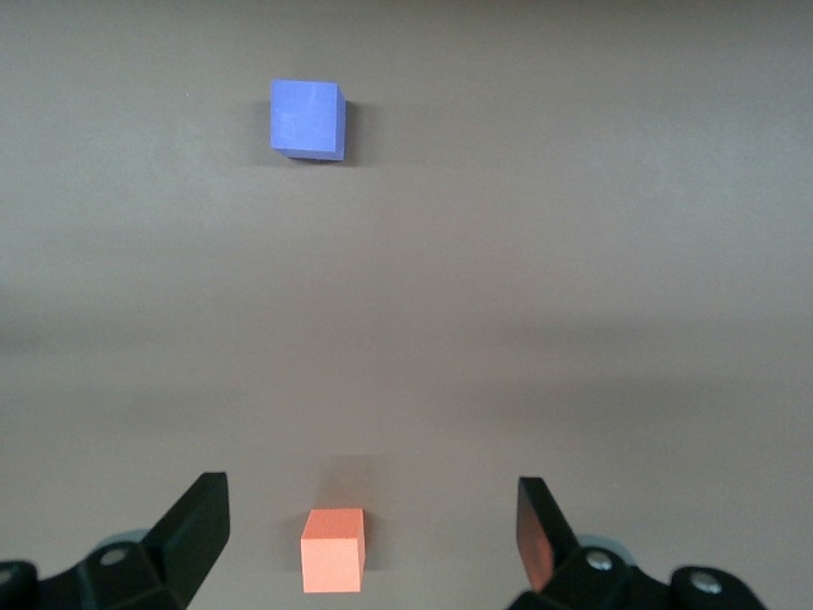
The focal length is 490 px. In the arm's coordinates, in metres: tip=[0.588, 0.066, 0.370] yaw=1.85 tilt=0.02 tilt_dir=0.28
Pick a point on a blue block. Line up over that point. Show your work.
Blue block: pixel (309, 108)
Spot straight below the gripper: (396, 316)
Offset right in the image ≈ -0.075 m
Offset up in the image ≈ 0.202 m
Image right, in the arm's axes = (cos(yaw), sin(yaw)) = (cos(1.85), sin(1.85)) = (-0.276, 0.961)
Image up, in the arm's axes = (-sin(yaw), cos(yaw)) = (-0.961, -0.276)
Move = offset right * image right + offset up * image up = -0.075 * (-0.276, 0.961) + 0.202 * (-0.961, -0.276) = (-0.173, -0.128) m
Goal = tip + move = (0.588, 0.066) + (-0.173, -0.128) = (0.415, -0.062) m
Length of the move = sqrt((-0.173)^2 + (-0.128)^2) = 0.215 m
Lined up to begin with (within 0.02 m)? 0.215 >= 0.02, so no
